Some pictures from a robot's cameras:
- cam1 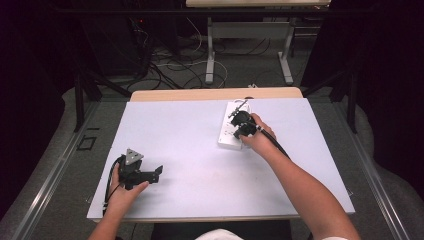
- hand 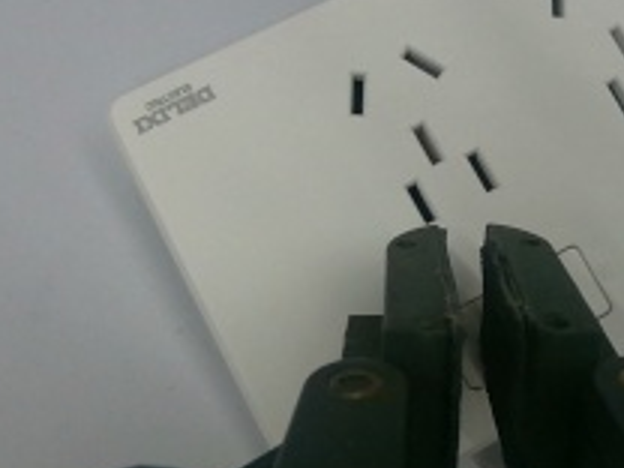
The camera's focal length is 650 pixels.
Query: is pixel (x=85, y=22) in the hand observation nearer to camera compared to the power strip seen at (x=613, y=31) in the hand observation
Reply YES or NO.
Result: NO
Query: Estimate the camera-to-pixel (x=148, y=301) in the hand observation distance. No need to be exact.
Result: 14 centimeters
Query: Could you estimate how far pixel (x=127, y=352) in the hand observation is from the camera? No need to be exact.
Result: 14 centimeters
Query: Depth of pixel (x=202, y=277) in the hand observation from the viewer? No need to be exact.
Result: 12 centimeters
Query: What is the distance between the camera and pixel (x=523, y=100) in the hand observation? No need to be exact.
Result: 12 centimeters
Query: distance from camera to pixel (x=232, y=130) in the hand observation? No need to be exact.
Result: 12 centimeters
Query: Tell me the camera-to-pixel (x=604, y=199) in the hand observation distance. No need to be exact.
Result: 11 centimeters
